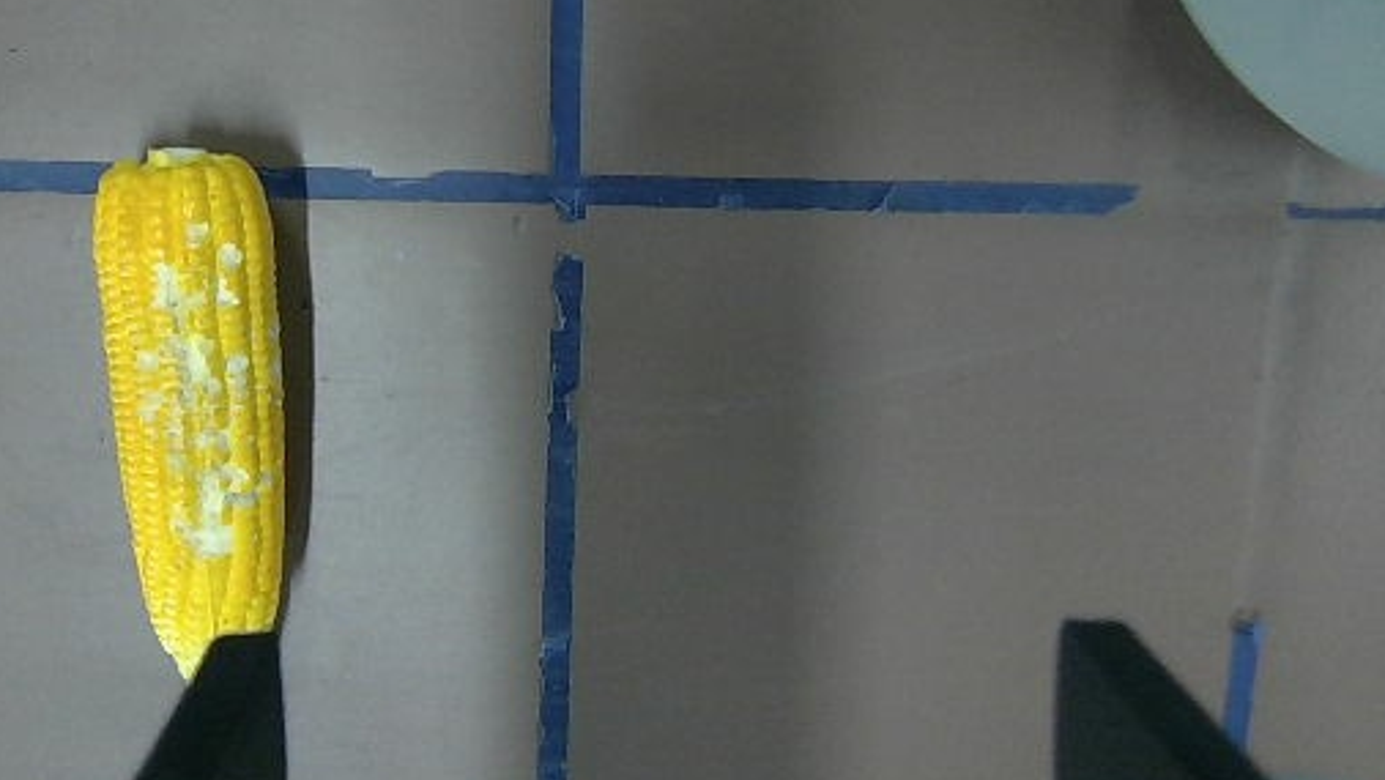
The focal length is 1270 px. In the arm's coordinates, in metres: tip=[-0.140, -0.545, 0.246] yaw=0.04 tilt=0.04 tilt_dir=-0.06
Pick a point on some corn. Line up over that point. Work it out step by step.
Corn: pixel (184, 231)
Spot straight below the gripper: (575, 288)
Offset right in the picture ≈ -0.114 m
Offset up in the picture ≈ 0.029 m
Picture right, in the arm's axes = (cos(yaw), sin(yaw)) = (cos(0.04), sin(0.04)) = (0.999, 0.040)
Picture up, in the arm's axes = (-sin(yaw), cos(yaw)) = (-0.040, 0.999)
Move = offset right × picture right + offset up × picture up = -0.114 × (0.999, 0.040) + 0.029 × (-0.040, 0.999) = (-0.115, 0.024) m
Target = tip + move = (-0.140, -0.545) + (-0.115, 0.024) = (-0.255, -0.521) m
Distance to move = √((-0.115)² + 0.024²) = 0.117 m
Lined up before the move (within 0.02 m)? 0.117 ≥ 0.02, so no
